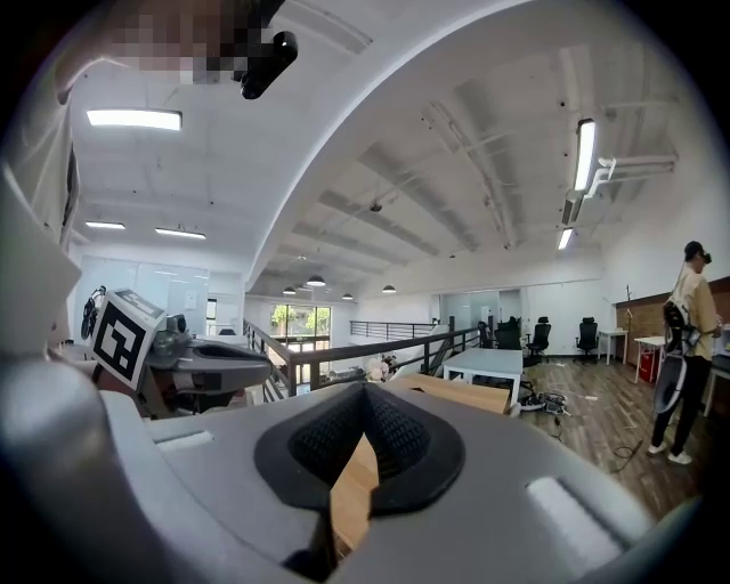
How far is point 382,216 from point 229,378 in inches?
175.22

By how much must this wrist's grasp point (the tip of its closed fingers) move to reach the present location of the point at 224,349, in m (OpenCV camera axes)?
(-0.162, 0.013, 0.063)

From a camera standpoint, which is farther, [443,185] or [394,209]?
[394,209]

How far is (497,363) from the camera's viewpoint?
1.512 metres

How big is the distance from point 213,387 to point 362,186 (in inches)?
142.28

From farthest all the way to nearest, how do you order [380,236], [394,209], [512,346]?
[380,236]
[394,209]
[512,346]

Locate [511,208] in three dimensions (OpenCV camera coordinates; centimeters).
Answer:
(316.5, -186.8, 280.2)

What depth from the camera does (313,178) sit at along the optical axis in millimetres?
1013

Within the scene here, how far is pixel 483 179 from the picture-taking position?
2.102 m

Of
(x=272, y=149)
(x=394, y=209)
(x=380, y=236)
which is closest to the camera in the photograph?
(x=272, y=149)

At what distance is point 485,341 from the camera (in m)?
3.136

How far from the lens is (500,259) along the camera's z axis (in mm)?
4679

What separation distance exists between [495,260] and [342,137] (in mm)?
6009

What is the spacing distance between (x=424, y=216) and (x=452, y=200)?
0.839m

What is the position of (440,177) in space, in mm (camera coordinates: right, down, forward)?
(1330, -2044, 2510)

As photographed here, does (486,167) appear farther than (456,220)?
No

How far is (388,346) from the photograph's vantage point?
4.966 feet

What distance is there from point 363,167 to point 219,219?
12.667 feet

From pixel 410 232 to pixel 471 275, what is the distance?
2.724 m

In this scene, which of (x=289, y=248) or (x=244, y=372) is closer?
(x=244, y=372)

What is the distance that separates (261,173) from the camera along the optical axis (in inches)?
92.31

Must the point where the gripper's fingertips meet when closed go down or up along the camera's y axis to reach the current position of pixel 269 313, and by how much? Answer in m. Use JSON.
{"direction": "down", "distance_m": 0.698}

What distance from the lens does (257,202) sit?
3108 millimetres

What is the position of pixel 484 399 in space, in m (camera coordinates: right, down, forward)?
(0.715, 0.626, 0.812)

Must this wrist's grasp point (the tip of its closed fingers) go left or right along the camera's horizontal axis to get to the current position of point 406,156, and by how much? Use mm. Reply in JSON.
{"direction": "right", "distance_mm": 649}

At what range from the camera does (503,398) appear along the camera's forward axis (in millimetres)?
767

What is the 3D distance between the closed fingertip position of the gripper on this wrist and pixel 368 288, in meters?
8.086
